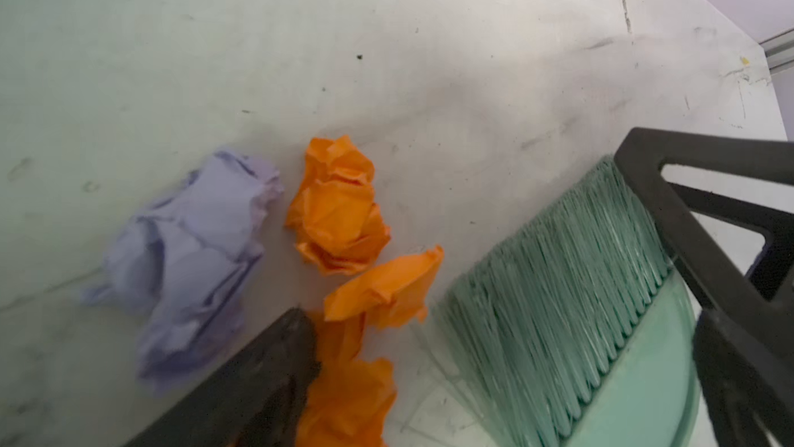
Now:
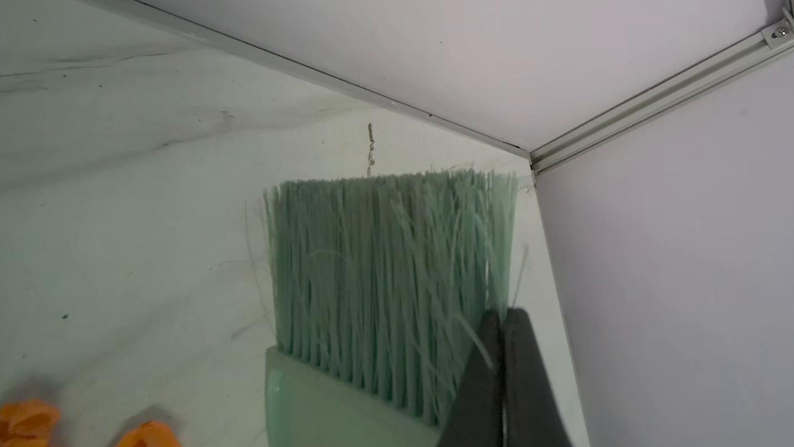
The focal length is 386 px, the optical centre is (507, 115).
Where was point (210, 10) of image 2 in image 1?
out of view
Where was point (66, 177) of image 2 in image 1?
out of view
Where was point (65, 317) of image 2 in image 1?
[359, 57]
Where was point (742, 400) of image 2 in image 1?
out of view
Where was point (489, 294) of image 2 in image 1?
moved
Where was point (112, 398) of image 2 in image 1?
[414, 176]
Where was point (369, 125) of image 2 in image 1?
out of view
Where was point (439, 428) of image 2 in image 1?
moved
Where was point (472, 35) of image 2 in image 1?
out of view
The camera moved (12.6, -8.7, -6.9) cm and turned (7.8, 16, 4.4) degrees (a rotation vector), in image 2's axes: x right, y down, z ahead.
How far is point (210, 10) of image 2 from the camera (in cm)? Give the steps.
Match in image 1: out of view, so can't triangulate
Depth by eye: about 30.3 cm
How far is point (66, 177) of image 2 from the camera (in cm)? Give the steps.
Match in image 1: out of view, so can't triangulate
Depth by eye: about 20.4 cm
